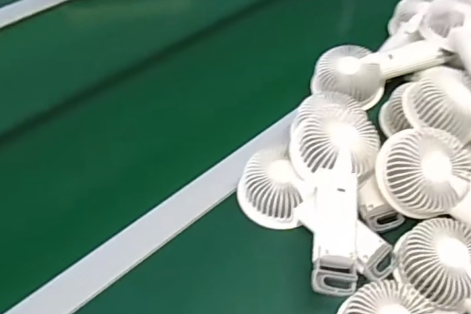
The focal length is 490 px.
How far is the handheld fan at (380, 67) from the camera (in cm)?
62.5
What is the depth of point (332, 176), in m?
0.458
